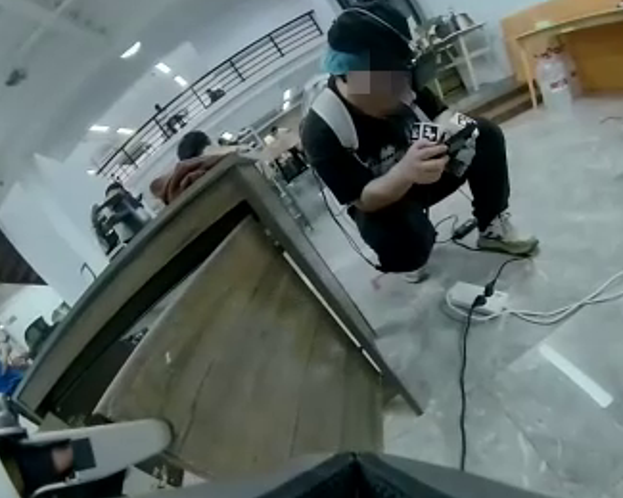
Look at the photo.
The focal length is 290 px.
(1) Which is farther out, point (558, 447) or point (606, 182)? Reply in plain English.
Solution: Point (606, 182), I'd say.
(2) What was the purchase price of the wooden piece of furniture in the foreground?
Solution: The purchase price of the furniture cannot be determined from the photograph.
(3) Which is closer: the person at pixel (393, 152), point (476, 242)? Reply in plain English.
Solution: It's the person at pixel (393, 152).
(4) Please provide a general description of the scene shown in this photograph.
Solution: The photograph shows a tilted view of a spacious indoor room with a grey floor and an upper level bordered by a dark railing. A person in dark clothing crouches beside a piece of wooden furniture, holding a device with black-and-white square markers. Cables and a white power strip lie on the floor nearby.
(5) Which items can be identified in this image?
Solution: Wooden furniture, people, a handheld device, a power strip, cables, tables, a railing, ceiling lights.
